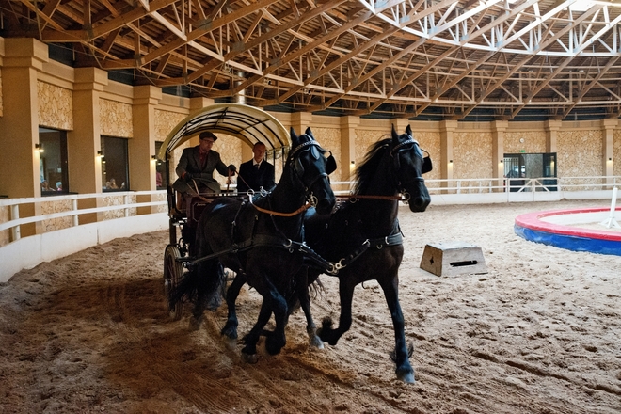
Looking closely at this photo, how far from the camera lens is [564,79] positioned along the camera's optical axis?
63.7 feet

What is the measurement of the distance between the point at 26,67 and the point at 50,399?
8.01 metres

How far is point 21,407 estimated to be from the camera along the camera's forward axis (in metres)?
2.74

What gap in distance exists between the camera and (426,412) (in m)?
2.68

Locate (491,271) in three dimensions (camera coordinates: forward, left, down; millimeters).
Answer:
(6434, -2574, 916)

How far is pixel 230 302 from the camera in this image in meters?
4.24

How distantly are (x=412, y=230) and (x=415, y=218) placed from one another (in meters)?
2.86

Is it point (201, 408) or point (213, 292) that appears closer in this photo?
point (201, 408)

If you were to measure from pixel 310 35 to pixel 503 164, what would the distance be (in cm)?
1410

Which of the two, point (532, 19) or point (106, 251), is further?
point (532, 19)

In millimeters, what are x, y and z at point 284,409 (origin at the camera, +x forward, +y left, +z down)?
(2738, 157, 1226)

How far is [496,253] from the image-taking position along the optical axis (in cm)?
775

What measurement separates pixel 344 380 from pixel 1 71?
9.06m

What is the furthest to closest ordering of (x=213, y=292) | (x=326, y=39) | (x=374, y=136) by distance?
1. (x=374, y=136)
2. (x=326, y=39)
3. (x=213, y=292)

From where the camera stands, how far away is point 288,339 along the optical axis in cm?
401

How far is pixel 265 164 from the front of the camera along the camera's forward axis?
534 centimetres

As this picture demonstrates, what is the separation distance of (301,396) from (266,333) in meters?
0.63

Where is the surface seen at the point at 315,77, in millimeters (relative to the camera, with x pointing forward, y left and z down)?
(14367, -164, -4106)

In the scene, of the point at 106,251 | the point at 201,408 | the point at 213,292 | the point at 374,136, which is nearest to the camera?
the point at 201,408

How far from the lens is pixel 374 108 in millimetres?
19109

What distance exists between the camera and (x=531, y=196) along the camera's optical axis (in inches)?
816

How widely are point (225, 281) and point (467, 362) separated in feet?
9.05
